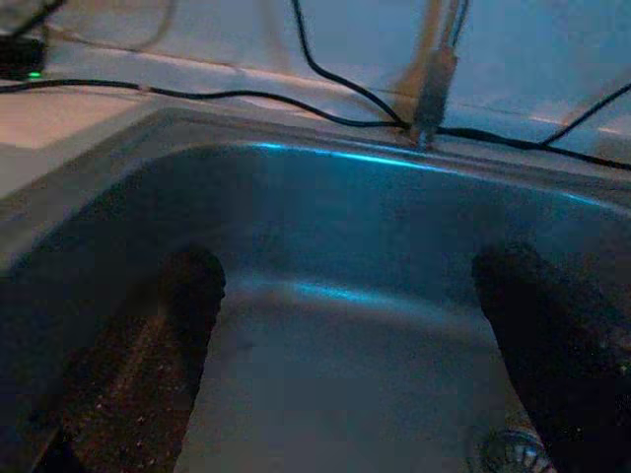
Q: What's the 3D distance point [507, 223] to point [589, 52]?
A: approx 18.9 cm
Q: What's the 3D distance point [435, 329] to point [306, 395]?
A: approx 16.1 cm
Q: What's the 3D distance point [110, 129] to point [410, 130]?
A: approx 27.1 cm
